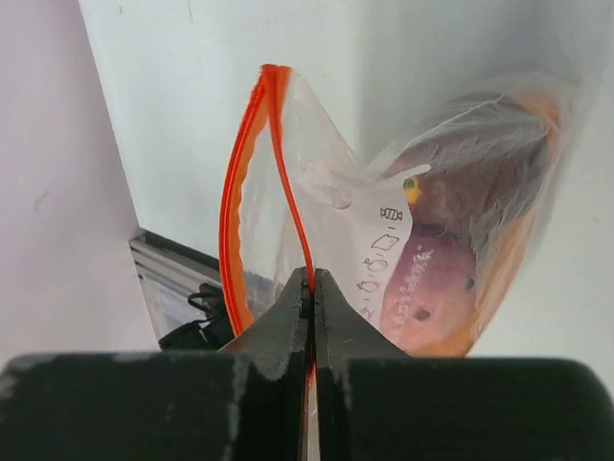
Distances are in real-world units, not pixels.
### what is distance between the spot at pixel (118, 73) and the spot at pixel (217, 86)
21.5 centimetres.

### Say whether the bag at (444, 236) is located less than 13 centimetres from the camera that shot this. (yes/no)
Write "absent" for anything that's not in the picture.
No.

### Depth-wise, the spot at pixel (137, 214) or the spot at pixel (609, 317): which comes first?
The spot at pixel (609, 317).

